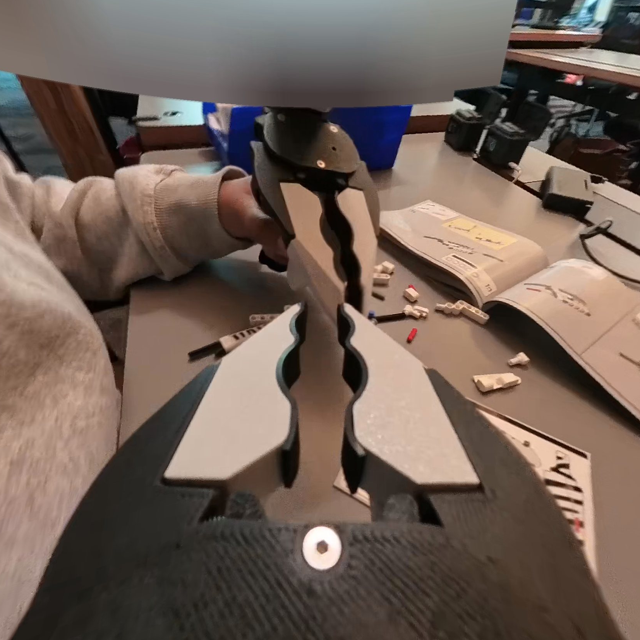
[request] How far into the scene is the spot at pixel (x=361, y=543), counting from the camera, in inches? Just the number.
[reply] 1.9
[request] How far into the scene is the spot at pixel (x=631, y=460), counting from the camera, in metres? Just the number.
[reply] 0.205
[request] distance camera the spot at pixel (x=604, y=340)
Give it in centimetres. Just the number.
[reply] 25.6
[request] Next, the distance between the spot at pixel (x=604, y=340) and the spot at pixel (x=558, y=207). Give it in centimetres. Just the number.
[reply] 29.8
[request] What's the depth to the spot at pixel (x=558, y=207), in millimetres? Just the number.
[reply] 461
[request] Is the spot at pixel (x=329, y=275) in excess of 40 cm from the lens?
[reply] no
